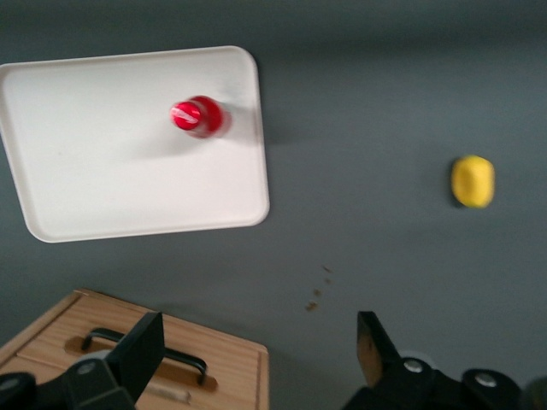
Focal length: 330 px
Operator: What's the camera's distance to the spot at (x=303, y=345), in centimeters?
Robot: 58.9 cm.
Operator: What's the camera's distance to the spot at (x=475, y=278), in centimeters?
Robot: 57.4 cm.
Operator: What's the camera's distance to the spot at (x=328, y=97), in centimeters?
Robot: 49.3 cm.
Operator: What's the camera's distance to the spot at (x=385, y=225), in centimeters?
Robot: 54.3 cm.
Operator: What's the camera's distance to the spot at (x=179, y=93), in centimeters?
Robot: 48.1 cm.
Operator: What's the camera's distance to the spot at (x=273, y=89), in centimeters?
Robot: 48.7 cm.
